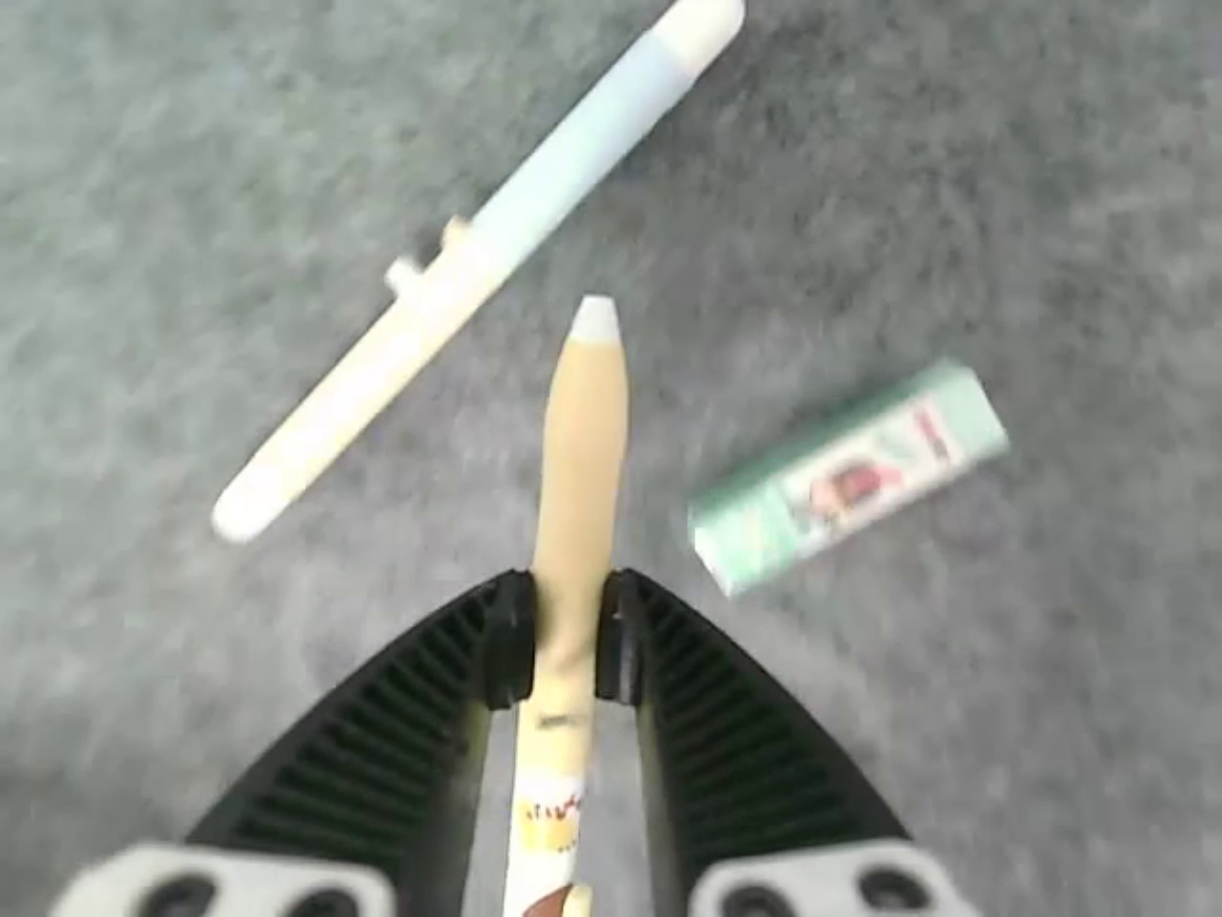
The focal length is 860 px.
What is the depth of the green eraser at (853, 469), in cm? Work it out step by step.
Physical size ≈ 6.3 cm
Endpoints: (697, 553), (987, 398)
Apparent size = √((987 − 697)² + (553 − 398)²) = 329 px
Distance from the camera = focal length × physical size / apparent size = 860 × 6.3 / 329 = 16.5 cm
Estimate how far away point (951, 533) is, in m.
0.180
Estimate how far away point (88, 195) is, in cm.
17.5
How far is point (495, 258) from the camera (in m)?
0.167
